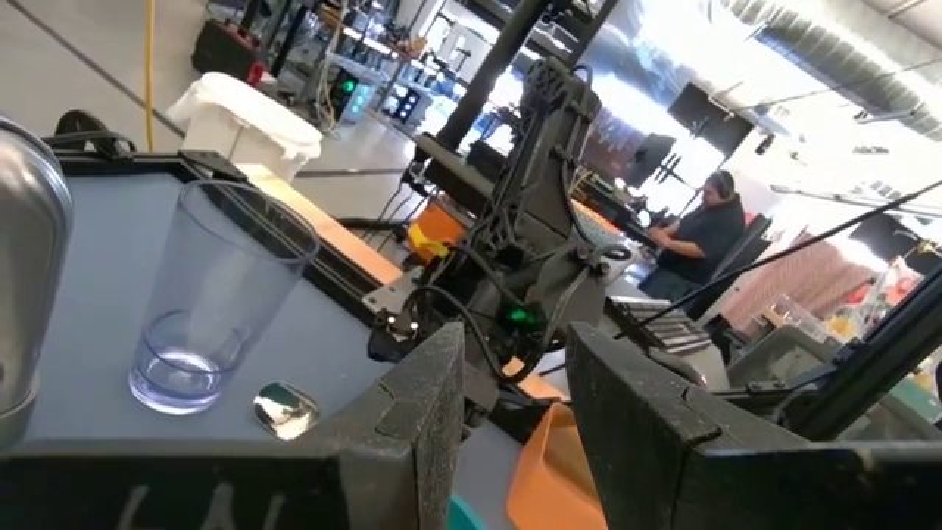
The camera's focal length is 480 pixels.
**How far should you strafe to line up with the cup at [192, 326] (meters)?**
0.190 meters to the left, more or less.

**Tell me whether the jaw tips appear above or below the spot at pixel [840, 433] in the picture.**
The jaw tips appear above the spot at pixel [840, 433] in the picture.

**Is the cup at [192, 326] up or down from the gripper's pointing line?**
In the end effector's frame, the vertical direction toward the cup at [192, 326] is down.

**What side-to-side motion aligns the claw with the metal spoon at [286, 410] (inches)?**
For the metal spoon at [286, 410]: 6.5 inches to the left.

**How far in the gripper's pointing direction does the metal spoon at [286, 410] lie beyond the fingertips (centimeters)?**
Something like 22.7 centimeters.

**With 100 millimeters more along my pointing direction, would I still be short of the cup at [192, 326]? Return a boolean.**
True

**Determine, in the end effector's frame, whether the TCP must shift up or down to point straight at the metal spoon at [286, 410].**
In the tool frame, the vertical direction toward the metal spoon at [286, 410] is down.

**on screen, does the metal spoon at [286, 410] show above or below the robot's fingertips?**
In the 2D image, the metal spoon at [286, 410] is below the robot's fingertips.

